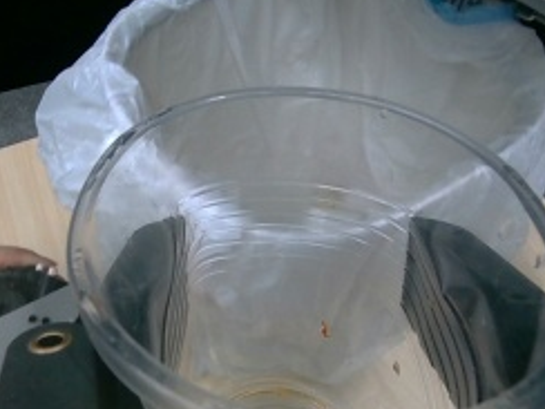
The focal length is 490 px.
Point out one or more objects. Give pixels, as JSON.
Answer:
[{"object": "clear plastic cup", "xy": [329, 289]}]

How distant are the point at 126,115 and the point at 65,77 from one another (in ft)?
0.175

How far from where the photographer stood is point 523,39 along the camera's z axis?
24.9 cm

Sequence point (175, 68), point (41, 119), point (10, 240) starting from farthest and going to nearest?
point (10, 240)
point (175, 68)
point (41, 119)

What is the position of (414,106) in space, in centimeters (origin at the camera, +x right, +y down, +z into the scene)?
(9.2, -6.4, 32.3)

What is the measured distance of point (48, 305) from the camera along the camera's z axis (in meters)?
0.268

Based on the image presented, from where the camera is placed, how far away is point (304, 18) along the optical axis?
0.327 metres

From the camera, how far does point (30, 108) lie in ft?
4.660

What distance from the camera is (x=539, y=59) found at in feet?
0.796

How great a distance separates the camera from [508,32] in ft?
0.829

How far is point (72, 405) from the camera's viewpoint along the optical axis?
0.057 meters

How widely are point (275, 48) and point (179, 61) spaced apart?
0.074m

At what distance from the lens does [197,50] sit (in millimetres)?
301

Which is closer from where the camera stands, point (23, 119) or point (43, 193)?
point (43, 193)

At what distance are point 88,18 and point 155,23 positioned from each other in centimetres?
113.8

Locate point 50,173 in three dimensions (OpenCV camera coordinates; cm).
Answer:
(-11.1, -1.6, 23.9)

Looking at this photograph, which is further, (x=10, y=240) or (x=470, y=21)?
(x=10, y=240)

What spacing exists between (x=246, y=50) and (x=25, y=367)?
29.0cm
